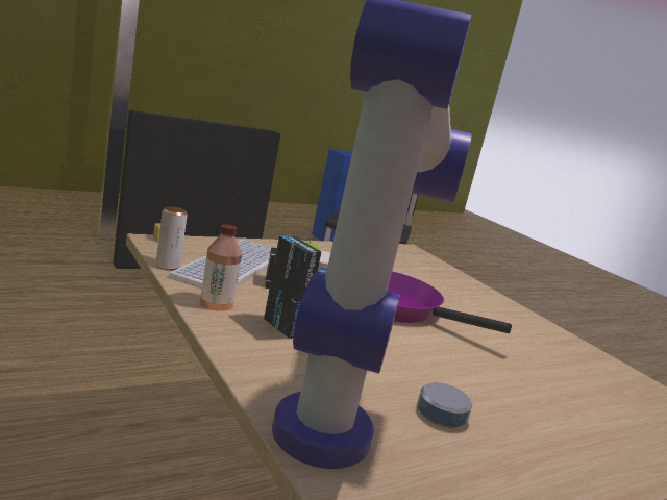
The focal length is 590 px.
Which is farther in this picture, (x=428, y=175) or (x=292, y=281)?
(x=292, y=281)

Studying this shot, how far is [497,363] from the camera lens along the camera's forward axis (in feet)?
3.946

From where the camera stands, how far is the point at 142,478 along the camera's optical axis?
169.0 centimetres

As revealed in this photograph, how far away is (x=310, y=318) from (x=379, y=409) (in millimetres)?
280

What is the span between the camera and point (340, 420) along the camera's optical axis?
2.570 ft

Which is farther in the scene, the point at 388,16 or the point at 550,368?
the point at 550,368

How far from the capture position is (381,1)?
660mm

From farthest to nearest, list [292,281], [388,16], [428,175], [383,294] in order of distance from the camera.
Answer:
[292,281]
[428,175]
[383,294]
[388,16]

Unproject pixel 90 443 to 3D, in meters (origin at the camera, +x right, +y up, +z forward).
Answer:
(-0.734, -0.583, 1.786)

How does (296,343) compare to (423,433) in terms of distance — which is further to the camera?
(423,433)

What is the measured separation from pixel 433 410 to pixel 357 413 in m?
0.143

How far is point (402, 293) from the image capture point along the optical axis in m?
1.475

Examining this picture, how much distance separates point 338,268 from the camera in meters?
0.734

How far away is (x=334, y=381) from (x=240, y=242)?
2.801 ft

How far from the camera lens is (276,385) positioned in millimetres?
942

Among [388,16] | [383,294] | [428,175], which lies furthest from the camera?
[428,175]

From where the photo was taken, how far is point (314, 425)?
2.579 ft

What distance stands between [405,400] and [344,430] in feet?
0.708

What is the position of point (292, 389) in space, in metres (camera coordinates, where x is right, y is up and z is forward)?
(-0.066, -0.221, 0.942)

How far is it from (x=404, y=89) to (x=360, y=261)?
20.8cm

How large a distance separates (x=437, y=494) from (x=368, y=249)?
0.335 metres

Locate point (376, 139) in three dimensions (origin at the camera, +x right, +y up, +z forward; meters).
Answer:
(0.050, 0.128, 0.683)

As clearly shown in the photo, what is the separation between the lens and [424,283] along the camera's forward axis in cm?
145.9
